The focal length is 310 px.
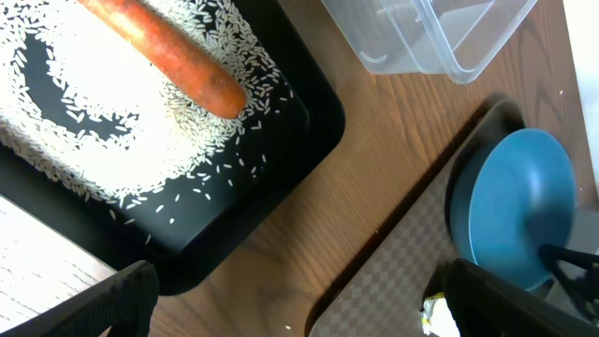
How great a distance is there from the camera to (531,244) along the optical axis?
1.392 ft

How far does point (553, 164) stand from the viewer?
39.8 centimetres

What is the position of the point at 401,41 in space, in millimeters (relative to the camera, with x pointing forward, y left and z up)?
(221, -73, 93)

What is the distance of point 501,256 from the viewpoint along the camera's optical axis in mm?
422

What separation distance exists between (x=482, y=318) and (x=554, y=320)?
0.074 ft

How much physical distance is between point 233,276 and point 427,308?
0.845 feet

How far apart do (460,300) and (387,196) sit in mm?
247

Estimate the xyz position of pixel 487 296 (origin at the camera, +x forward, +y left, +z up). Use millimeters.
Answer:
(75, -46, -32)

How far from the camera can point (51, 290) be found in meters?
0.201

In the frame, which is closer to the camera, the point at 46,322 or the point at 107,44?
the point at 46,322

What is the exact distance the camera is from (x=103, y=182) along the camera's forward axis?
0.200 m

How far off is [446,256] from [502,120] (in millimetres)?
191

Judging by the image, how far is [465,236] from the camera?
347 millimetres

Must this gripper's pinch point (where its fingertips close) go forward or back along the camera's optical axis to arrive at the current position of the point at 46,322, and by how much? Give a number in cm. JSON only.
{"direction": "back", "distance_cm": 3.6}

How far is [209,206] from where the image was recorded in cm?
23.7

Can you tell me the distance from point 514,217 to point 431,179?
0.178 m

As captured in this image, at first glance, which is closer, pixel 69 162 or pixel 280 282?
pixel 69 162

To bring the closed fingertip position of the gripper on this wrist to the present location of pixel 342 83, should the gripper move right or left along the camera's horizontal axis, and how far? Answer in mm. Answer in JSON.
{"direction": "right", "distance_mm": 38}

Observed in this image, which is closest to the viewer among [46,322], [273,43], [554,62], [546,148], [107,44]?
[46,322]

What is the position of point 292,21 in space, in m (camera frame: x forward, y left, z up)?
(0.242, 0.007, 0.119)

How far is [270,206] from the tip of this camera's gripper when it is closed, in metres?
0.129

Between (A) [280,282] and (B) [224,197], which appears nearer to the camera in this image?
(B) [224,197]

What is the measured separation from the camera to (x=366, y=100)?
29.2 centimetres

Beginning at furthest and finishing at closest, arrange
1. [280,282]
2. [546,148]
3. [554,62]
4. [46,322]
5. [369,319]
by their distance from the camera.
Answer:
[554,62] → [546,148] → [369,319] → [280,282] → [46,322]

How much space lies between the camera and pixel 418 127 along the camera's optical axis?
1.096ft

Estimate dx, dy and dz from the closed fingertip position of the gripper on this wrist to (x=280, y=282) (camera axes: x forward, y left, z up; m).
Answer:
(0.189, 0.019, -0.072)

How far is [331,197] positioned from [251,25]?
0.542ft
